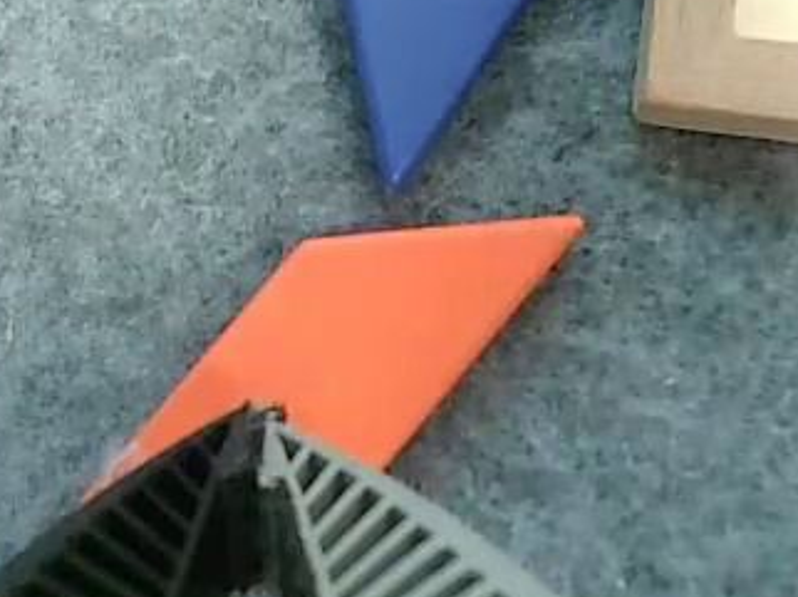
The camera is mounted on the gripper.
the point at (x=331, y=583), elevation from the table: 4 cm
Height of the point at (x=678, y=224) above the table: 0 cm
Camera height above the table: 14 cm
